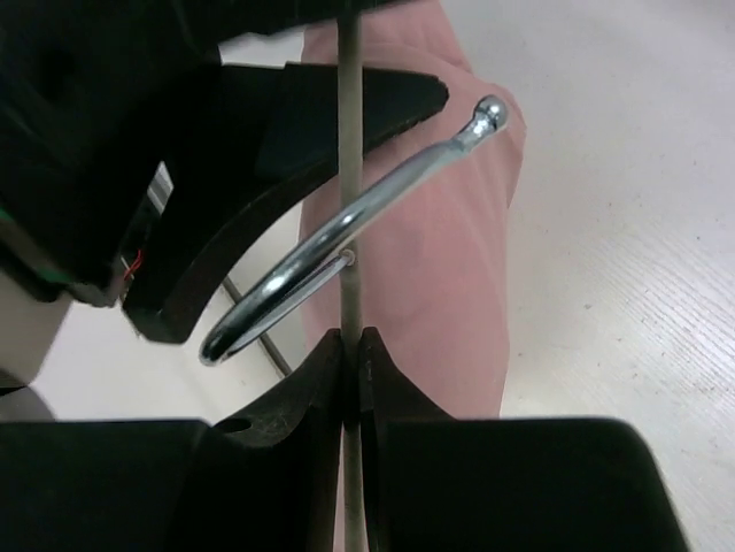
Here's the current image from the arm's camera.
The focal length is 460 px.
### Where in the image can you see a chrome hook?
(356, 219)

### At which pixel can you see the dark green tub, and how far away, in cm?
Not in frame.

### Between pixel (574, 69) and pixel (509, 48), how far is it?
6.2 cm.

